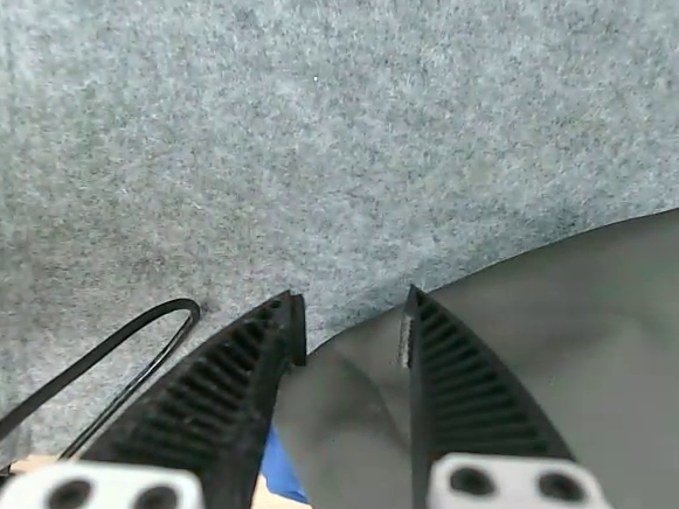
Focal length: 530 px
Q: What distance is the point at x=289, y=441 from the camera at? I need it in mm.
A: Approximately 175 mm
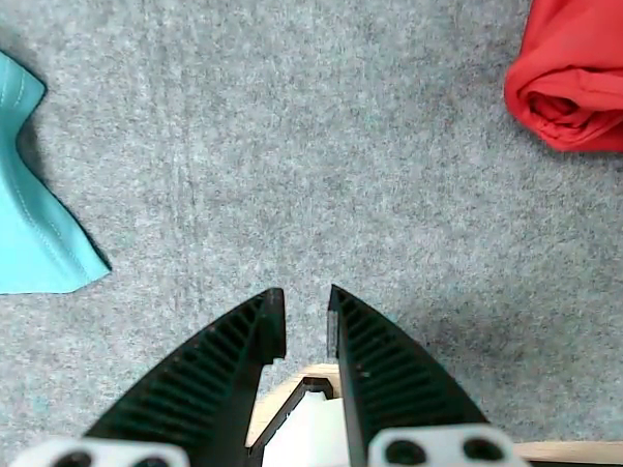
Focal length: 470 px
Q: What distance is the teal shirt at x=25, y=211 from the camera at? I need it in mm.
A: Approximately 221 mm
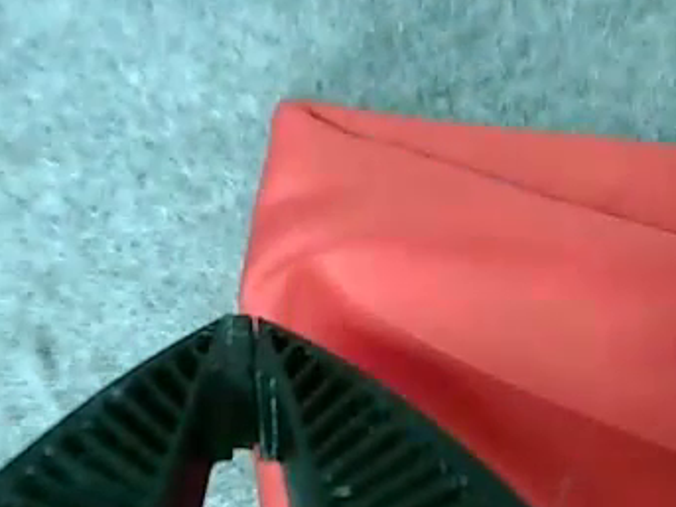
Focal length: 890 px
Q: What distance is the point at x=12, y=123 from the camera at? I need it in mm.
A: Approximately 158 mm
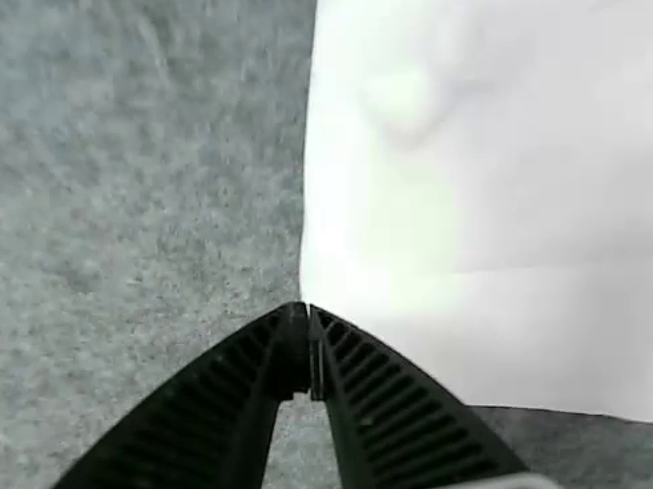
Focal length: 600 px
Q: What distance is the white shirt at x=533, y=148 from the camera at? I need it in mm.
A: Approximately 168 mm
